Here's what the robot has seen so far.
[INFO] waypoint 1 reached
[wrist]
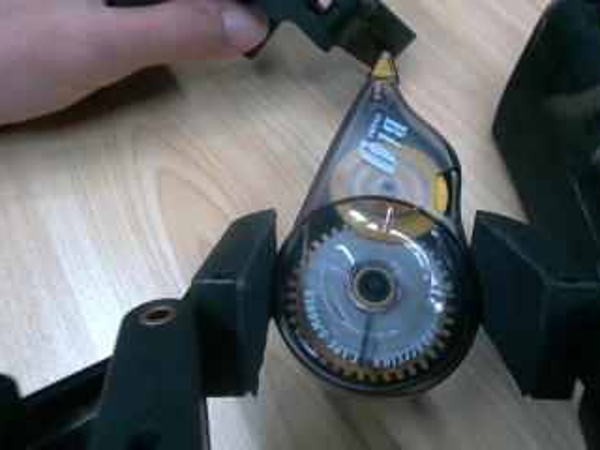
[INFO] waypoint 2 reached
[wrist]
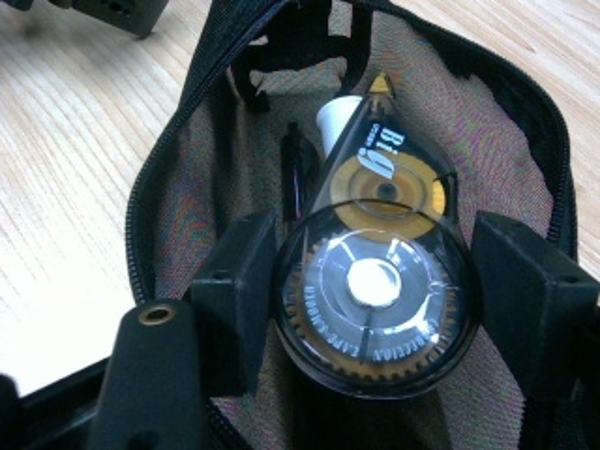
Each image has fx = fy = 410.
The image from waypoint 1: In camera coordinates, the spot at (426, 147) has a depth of 4.0 inches.
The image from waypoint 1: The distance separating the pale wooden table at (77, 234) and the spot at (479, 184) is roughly 6.3 inches.
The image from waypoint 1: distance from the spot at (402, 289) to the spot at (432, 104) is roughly 5.1 inches
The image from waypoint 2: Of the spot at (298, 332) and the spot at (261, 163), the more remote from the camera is the spot at (261, 163).
